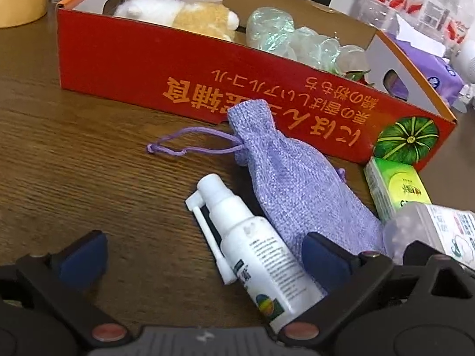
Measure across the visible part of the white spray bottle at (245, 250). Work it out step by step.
Real size ≈ 3.4 cm
Edge pixels: (219, 271), (274, 229)
Size in the image = √((274 - 219)² + (271 - 229)²) = 69 px
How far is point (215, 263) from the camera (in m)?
0.163
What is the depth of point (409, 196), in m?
0.211
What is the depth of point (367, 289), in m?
0.073
